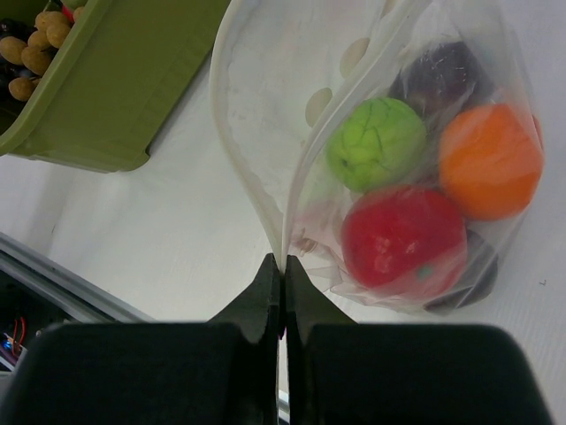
the spot at pixel column 98, row 21 distance from the spot at pixel column 203, row 350 (m) ... 0.344
distance from the spot at pixel column 523, row 338 to the spot at pixel column 516, row 248 (m) ... 0.075
depth to the spot at pixel column 523, row 338 (m) ... 0.285
the spot at pixel column 123, row 53 depth estimate (m) ... 0.323
the spot at pixel column 199, row 206 z distance from camera (m) ... 0.414
